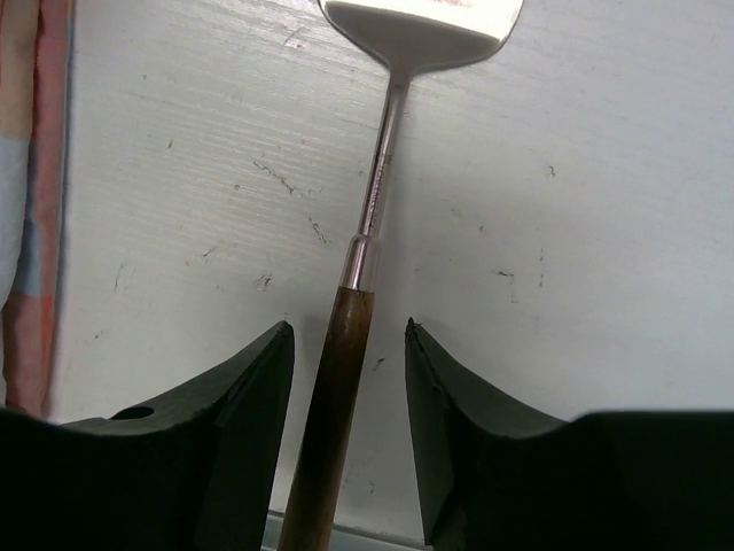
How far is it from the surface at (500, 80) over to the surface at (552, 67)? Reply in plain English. About 1.5 centimetres.
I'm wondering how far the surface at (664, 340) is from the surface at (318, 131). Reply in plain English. About 14.4 centimetres, straight-line.
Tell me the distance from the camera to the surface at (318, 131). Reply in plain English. Around 14.1 centimetres.
